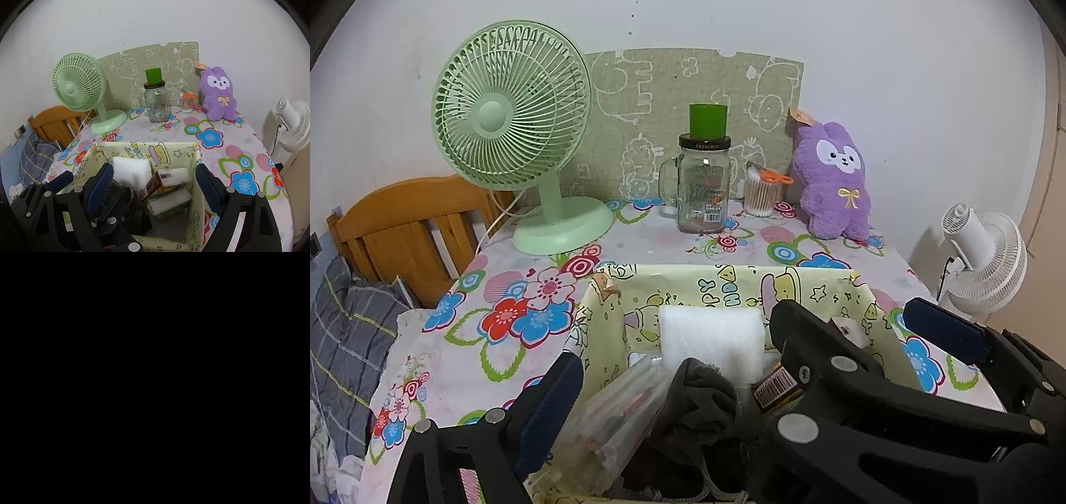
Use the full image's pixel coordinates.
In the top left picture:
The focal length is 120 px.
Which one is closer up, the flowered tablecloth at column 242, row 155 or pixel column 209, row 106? Pretty sure it's the flowered tablecloth at column 242, row 155.
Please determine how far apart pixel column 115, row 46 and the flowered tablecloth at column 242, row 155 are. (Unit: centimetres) Just about 60.3 cm.
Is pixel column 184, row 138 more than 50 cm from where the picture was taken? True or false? False
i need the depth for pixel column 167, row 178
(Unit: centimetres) Approximately 13.1 cm.
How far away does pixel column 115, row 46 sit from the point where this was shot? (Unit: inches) Pixel column 115, row 46 sits about 15.6 in away.
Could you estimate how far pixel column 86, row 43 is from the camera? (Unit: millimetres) Roughly 379 mm from the viewpoint.
